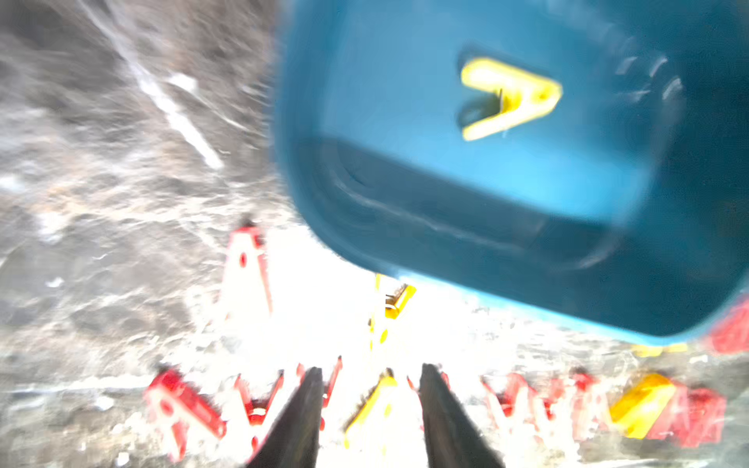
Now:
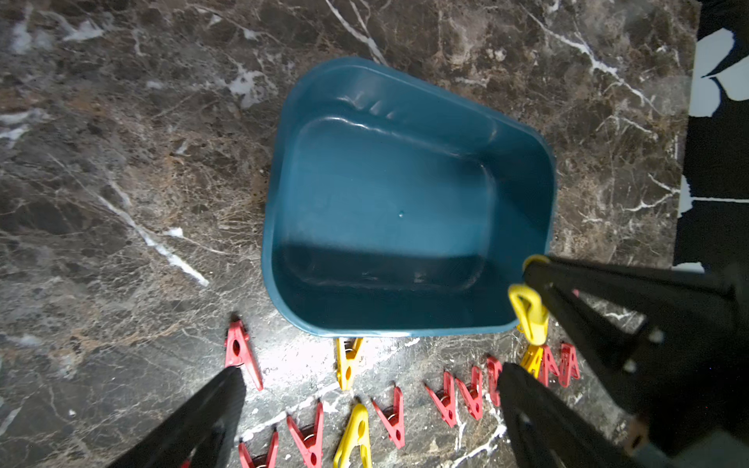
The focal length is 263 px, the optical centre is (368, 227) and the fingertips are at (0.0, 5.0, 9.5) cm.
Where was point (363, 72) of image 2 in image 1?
out of view
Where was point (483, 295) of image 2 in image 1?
[603, 283]
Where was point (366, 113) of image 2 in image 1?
out of view
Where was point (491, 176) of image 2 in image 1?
[672, 106]
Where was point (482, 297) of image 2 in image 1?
[601, 285]
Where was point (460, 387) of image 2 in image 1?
[532, 399]
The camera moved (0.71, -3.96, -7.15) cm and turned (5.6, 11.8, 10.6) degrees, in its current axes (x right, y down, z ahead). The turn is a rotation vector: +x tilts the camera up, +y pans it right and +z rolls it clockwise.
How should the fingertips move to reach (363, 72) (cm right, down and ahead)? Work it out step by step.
In image 1: out of view, so can't triangulate
Depth by eye: about 16.6 cm
Right of the camera: about -0.3 cm
Down from the camera: about -9.1 cm
Offset = (right, down, depth) - fingertips = (-0.3, -9.1, 16.6) - (0.0, 5.0, 9.5) = (-0.3, -14.1, 7.1) cm
If I closed now, would that point be between the fingertips? no
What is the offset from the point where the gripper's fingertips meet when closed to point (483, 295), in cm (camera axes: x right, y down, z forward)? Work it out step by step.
In image 1: (603, 283)
Lens distortion: small
Without the rotation = (603, 283) rotated by (-5.6, -11.8, -10.6) degrees = (530, 266)
Shift in x = 530 - 483 = 47 px
Pixels from centre = 530 - 368 = 162 px
Depth = (focal length * move right - pixels from centre * move ahead) / shift = (263 * 0.71 - 162 * (-7.15)) / 47 = (186.73 - (-1158.3)) / 47 = 1345.03 / 47 = 28.6 cm
Right of the camera: about 12.6 cm
Down from the camera: about 7.0 cm
Offset = (right, down, depth) - fingertips = (12.6, 7.0, 28.6) - (0.0, 5.0, 9.5) = (12.6, 2.0, 19.1) cm
If I closed now, would that point be between the fingertips? no
